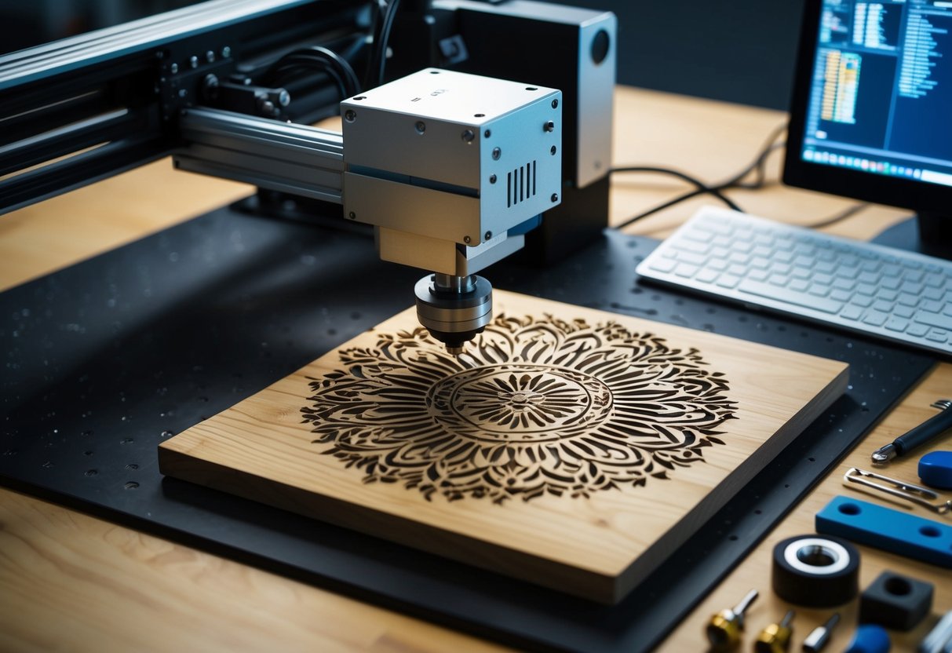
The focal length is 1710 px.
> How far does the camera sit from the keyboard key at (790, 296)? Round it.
100 cm
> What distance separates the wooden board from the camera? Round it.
84 cm
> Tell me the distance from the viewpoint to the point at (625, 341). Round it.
93 cm
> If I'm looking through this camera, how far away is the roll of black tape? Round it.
76 cm
